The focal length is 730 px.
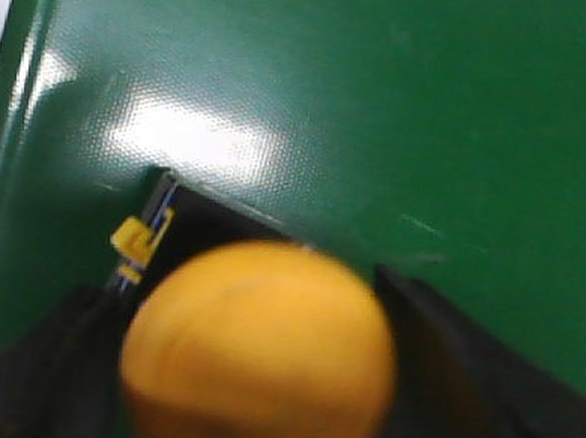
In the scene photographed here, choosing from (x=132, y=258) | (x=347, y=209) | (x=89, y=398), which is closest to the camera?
(x=89, y=398)

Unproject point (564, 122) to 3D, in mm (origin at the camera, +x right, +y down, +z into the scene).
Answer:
(70, -25, 195)

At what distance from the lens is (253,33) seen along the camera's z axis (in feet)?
0.552

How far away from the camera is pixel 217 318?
0.354 feet

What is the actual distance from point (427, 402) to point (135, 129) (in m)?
0.091

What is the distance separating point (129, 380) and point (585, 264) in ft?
0.450

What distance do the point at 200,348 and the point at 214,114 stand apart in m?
0.075

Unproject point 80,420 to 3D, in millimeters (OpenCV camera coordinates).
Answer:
(-28, 27, 99)

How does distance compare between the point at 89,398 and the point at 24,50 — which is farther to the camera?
the point at 24,50

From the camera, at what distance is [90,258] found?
0.541 feet

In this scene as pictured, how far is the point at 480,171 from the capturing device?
0.624ft

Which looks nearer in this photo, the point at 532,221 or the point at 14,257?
the point at 14,257

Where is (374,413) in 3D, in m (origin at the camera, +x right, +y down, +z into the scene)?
(0.012, 0.028, 0.112)

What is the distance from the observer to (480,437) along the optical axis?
0.292 ft

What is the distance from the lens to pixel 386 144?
0.182 meters

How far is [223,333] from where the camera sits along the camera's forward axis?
0.352 ft

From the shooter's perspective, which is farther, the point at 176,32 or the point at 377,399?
the point at 176,32

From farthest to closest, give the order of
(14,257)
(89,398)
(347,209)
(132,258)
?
1. (347,209)
2. (14,257)
3. (132,258)
4. (89,398)

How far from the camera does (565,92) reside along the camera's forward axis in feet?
0.635

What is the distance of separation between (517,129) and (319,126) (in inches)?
2.08

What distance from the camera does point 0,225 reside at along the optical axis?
6.22 inches

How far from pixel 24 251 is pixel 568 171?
13.7 centimetres

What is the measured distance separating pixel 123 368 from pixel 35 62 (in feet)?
0.254
